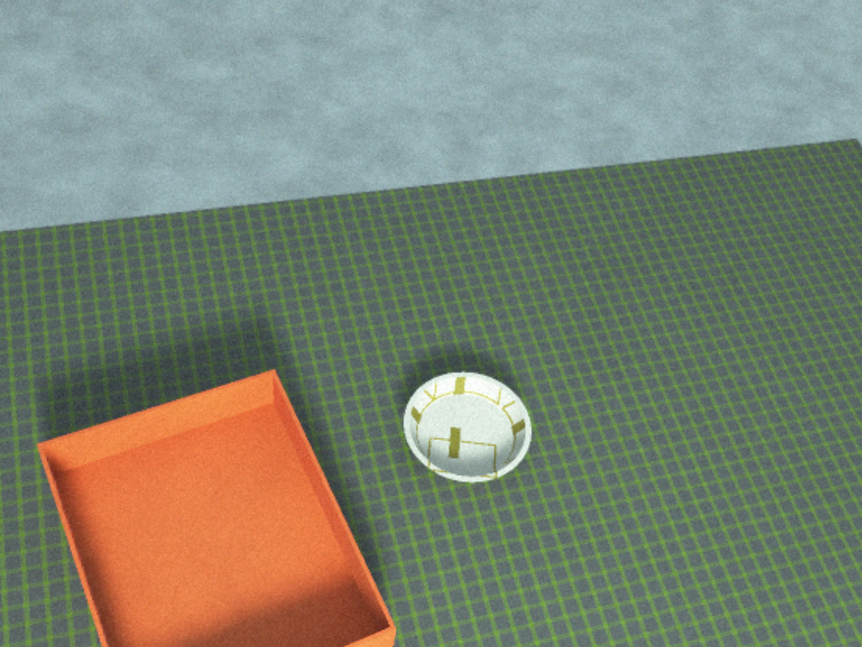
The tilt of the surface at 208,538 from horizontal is 0 deg.
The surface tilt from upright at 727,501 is 90 deg.
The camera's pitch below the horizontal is 53 deg.
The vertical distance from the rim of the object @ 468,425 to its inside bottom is 1 centimeter.
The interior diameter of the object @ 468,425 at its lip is 6 centimeters.
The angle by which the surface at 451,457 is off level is 0 deg.
